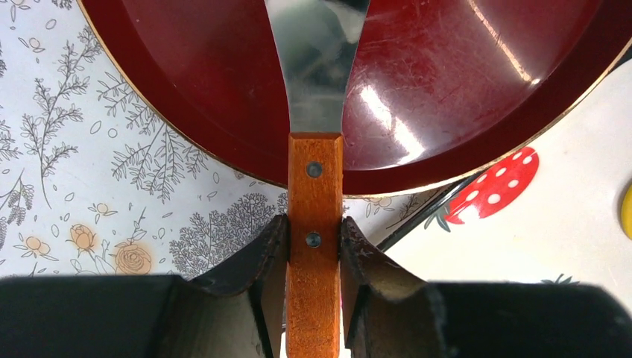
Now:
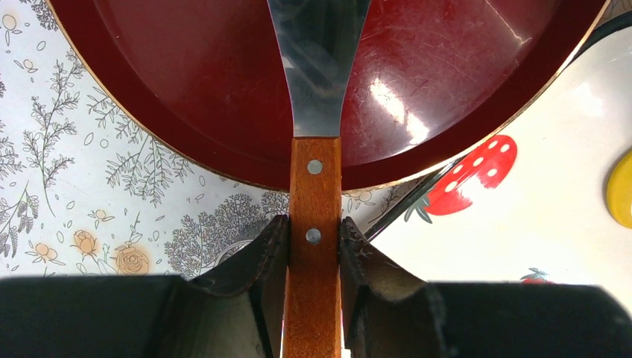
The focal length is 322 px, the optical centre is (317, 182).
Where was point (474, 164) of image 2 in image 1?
[497, 174]
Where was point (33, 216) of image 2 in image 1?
[26, 207]
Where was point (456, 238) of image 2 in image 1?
[472, 247]
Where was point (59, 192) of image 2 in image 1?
[58, 182]
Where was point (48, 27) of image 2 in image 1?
[60, 4]
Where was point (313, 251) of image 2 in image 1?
moved
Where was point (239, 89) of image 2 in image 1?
[264, 84]
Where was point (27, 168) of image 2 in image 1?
[23, 155]
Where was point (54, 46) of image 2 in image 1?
[66, 26]
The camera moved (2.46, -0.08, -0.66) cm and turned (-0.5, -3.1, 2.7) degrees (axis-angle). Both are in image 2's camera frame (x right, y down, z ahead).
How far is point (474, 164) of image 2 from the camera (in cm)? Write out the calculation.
In image 1: (497, 174)
Lens distortion: small
Corrected for the turn = (497, 174) rotated by (0.5, 3.1, -2.7) degrees = (520, 162)
Disparity in x = 520 − 474 = 46 px
Pixels from centre = 520 − 317 = 203 px
Depth = (focal length × move right − pixels from centre × move ahead) / disparity = (322 × 2.46 − 203 × (-0.66)) / 46 = (792.12 − (-133.98)) / 46 = 926.1 / 46 = 20.1 cm
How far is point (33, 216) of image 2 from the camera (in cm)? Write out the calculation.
In image 1: (26, 207)
Lens distortion: small
Corrected for the turn = (26, 207) rotated by (0.5, 3.1, -2.7) degrees = (58, 216)
Disparity in x = 58 − 33 = 25 px
Pixels from centre = 58 − 317 = -259 px
Depth = (focal length × move right − pixels from centre × move ahead) / disparity = (322 × 2.46 − (-259) × (-0.66)) / 25 = (792.12 − 170.94) / 25 = 621.18 / 25 = 24.8 cm
